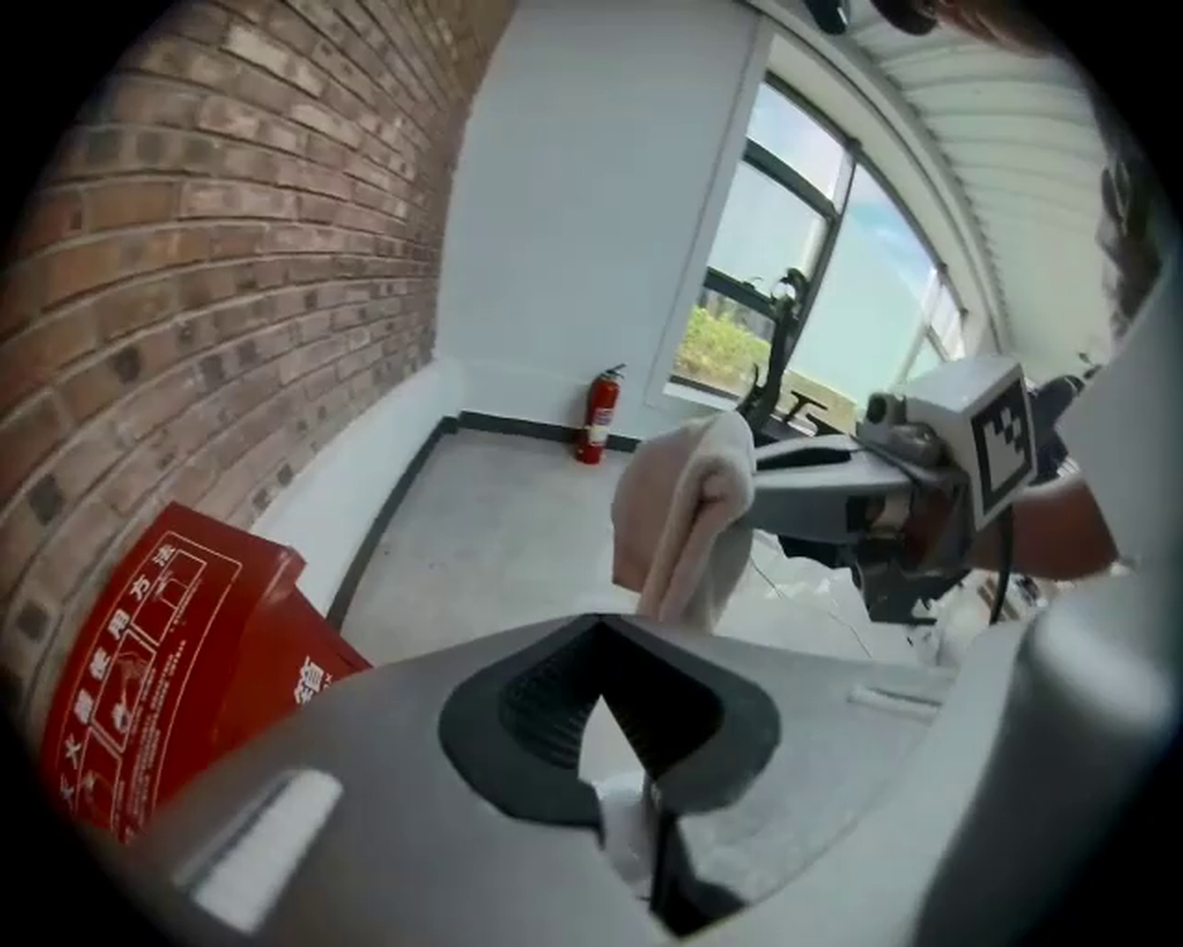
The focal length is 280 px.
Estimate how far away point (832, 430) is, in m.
0.885
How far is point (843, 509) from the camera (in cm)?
10.9
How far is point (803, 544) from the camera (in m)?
0.168
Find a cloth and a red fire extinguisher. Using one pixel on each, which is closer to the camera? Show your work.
Cloth: pixel (679, 548), depth ≈ 13.0 cm
Red fire extinguisher: pixel (605, 389), depth ≈ 117.9 cm
Depths: 13.0 < 117.9
Closer: cloth
